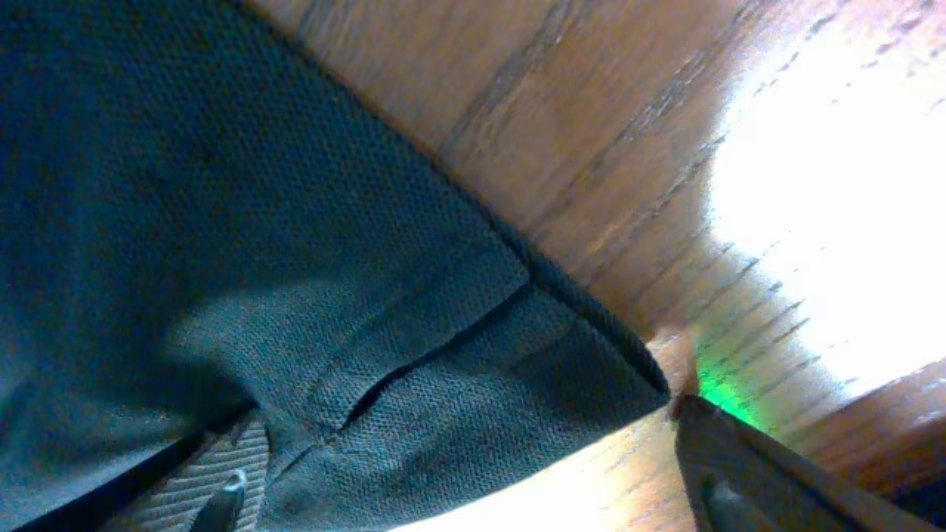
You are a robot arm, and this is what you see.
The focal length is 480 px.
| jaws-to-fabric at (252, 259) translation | Left: 3.0 cm / up: 4.4 cm / back: 1.1 cm. |
